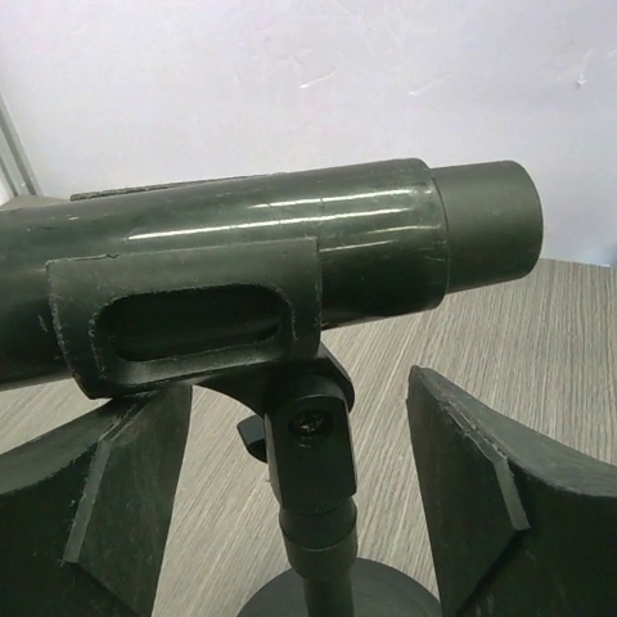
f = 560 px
Tell me the sideways distance I'd have to cover to line up with the black stand at pixel (337, 585). (in metres)
0.011 m to the right
Depth of the black stand at pixel (337, 585) from the viewer?
A. 0.226 m
B. 0.160 m
C. 0.114 m
B
